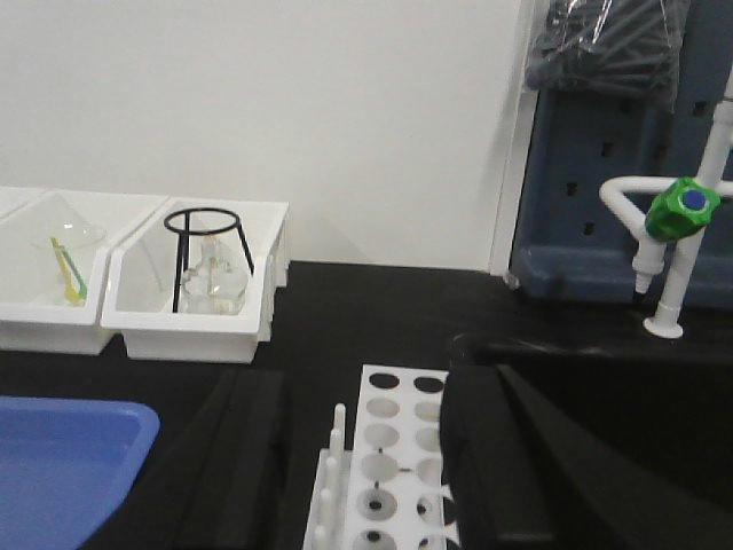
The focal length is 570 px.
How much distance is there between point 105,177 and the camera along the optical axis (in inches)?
31.87

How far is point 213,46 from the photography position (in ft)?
2.40

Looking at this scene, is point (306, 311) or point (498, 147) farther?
point (498, 147)

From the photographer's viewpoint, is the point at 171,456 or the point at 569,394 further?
the point at 569,394

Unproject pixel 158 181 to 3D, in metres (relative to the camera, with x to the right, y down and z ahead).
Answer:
(-0.294, -0.110, 0.810)

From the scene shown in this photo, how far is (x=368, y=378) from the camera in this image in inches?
16.98

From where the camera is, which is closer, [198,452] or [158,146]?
[198,452]

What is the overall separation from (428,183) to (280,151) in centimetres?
21.2

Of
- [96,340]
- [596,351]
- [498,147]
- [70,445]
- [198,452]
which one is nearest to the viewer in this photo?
[198,452]

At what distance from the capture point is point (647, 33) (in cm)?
63.3

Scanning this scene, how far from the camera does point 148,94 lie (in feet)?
2.49

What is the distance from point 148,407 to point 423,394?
23.9 centimetres

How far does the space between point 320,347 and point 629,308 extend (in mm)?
411

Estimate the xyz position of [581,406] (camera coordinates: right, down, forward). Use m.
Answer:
(0.249, 0.170, 0.662)

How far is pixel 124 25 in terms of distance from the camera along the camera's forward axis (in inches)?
28.57

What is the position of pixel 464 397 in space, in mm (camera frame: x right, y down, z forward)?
(18, 25, 103)

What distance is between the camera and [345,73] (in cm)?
74.1

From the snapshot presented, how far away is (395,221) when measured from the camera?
82.4 cm

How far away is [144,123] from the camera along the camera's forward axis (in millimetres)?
775

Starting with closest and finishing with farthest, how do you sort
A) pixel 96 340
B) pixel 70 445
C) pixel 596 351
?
pixel 70 445 < pixel 96 340 < pixel 596 351

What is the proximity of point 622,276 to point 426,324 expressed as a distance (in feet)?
0.87

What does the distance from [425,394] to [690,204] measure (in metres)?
0.25

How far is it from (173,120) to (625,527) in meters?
0.80
